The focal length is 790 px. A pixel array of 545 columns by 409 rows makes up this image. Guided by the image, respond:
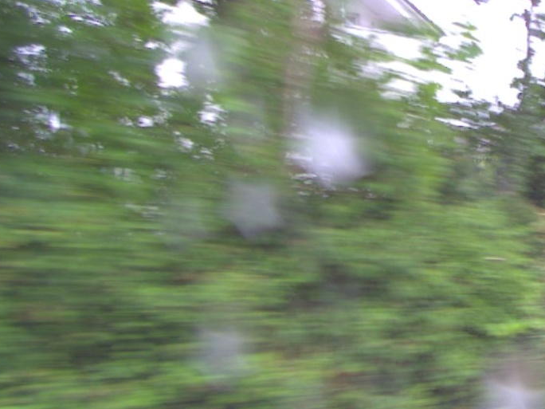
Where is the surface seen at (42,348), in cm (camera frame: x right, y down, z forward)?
(-106, 66, 397)

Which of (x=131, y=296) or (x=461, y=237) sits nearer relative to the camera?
(x=461, y=237)

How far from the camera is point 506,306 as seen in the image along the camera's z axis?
5.42 meters

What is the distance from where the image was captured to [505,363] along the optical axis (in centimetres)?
538

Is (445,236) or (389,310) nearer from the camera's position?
(389,310)

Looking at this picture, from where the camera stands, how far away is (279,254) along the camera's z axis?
212 inches

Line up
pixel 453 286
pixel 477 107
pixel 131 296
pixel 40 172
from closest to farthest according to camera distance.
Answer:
1. pixel 40 172
2. pixel 453 286
3. pixel 131 296
4. pixel 477 107

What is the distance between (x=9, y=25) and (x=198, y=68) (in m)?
0.94

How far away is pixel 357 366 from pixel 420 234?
39.3 inches

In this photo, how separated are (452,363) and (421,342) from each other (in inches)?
11.6

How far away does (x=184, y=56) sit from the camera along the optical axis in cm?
445

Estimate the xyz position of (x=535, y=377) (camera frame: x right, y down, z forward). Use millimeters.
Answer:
(1870, 1184, 5366)

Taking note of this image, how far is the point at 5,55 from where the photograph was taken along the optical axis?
4.25 meters

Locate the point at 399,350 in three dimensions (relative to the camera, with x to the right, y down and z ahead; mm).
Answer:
(798, 876, 4853)

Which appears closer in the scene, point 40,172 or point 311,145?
point 40,172

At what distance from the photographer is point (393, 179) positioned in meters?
6.08

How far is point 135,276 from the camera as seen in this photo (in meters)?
6.29

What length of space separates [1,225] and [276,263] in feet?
5.54

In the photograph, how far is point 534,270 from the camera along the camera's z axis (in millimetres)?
5718

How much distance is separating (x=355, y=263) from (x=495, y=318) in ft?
4.22

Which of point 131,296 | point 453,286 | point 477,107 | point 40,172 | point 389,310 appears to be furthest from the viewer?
point 477,107

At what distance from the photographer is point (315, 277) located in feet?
18.2

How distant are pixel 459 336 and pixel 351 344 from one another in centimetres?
88
